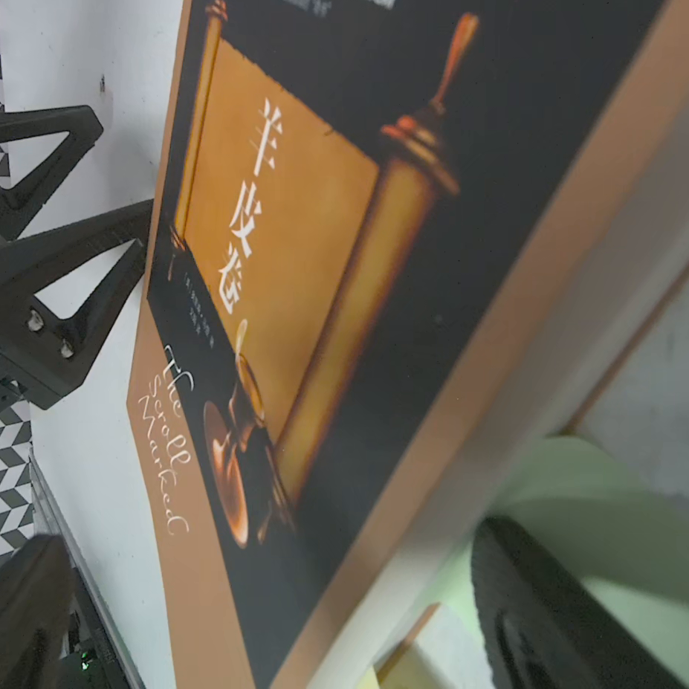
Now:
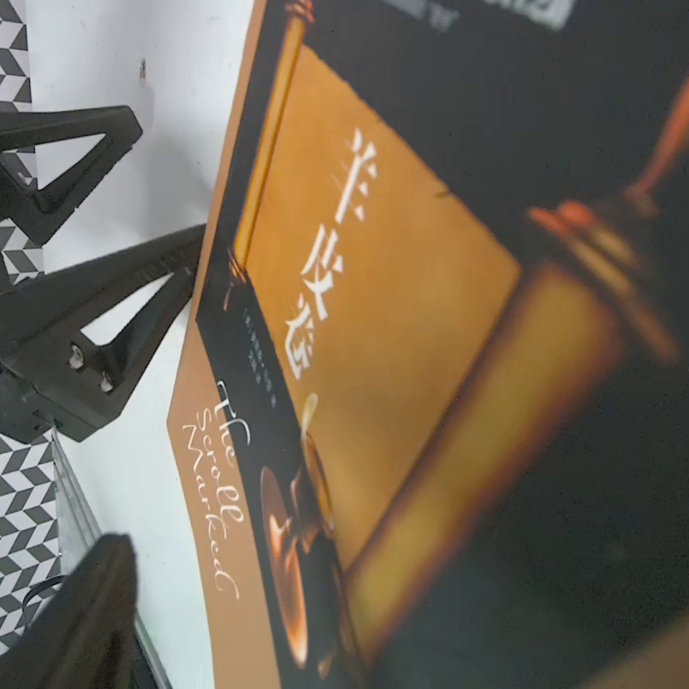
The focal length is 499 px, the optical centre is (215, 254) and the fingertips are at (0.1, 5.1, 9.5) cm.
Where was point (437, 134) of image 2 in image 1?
[322, 92]
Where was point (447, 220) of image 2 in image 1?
[333, 149]
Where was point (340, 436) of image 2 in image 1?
[265, 343]
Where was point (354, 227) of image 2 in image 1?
[268, 175]
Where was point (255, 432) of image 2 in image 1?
[197, 376]
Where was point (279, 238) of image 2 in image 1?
[210, 203]
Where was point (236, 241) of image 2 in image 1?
[176, 216]
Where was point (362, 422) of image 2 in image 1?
[281, 323]
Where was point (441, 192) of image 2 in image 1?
[328, 131]
